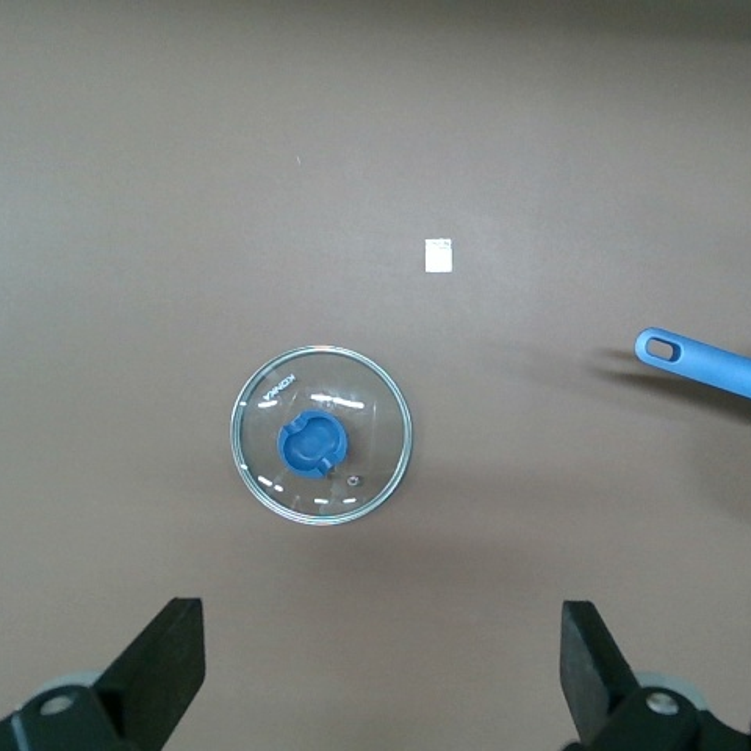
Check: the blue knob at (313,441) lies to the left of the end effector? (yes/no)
Yes.
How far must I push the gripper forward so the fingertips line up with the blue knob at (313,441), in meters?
0.372m.
